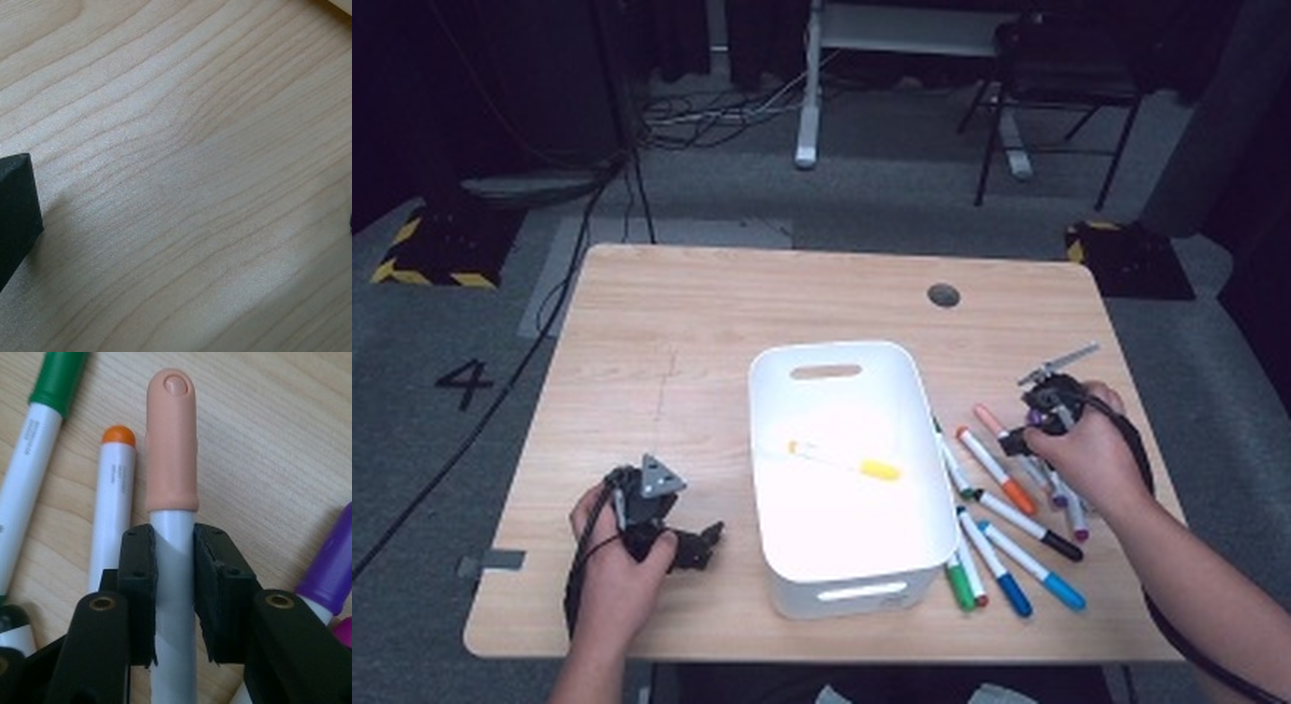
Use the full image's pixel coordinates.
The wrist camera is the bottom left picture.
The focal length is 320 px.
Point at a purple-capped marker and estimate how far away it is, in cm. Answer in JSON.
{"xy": [345, 550], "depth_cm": 11.5}
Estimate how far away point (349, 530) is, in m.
0.117
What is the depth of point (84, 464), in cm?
14.3
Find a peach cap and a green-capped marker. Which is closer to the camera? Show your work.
Peach cap: pixel (172, 440), depth ≈ 9.4 cm
Green-capped marker: pixel (22, 490), depth ≈ 13.0 cm
Compare the depths: 9.4 < 13.0
Closer: peach cap
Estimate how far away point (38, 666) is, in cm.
6.2
